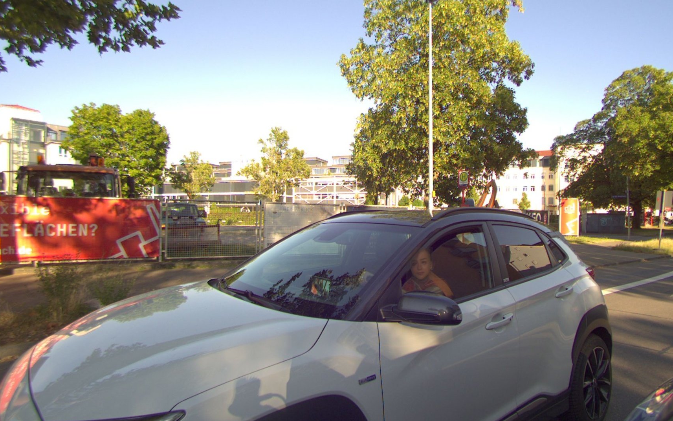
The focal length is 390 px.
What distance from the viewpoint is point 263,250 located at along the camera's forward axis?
2931mm

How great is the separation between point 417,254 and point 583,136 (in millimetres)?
43011

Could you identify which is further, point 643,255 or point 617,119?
point 617,119

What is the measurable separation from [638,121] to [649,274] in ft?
44.0

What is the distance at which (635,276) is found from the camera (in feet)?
34.0

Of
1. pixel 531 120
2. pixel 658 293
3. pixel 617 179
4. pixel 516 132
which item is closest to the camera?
pixel 658 293

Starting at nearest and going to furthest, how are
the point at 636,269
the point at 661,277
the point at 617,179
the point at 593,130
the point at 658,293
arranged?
the point at 658,293
the point at 661,277
the point at 636,269
the point at 617,179
the point at 593,130

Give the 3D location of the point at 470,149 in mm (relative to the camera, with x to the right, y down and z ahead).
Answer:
(5405, -2348, 15707)

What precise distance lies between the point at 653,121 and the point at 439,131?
483 inches

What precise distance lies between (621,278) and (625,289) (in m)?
2.05

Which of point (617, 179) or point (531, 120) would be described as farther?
point (617, 179)

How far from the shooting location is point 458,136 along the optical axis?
639 inches

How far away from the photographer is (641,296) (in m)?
7.69

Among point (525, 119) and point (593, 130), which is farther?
point (593, 130)

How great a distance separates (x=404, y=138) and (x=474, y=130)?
4017 millimetres

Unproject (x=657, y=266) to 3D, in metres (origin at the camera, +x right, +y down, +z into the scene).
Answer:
(10.47, 1.76, 12.73)

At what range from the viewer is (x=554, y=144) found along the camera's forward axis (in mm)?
40589

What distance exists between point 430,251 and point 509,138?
49.2 feet

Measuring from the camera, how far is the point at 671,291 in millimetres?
8343

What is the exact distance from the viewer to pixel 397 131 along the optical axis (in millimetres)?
16512

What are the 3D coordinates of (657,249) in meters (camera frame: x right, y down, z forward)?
(14.86, 1.75, 18.06)

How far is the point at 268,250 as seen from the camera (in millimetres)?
2875

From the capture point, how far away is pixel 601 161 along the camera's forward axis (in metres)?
37.5
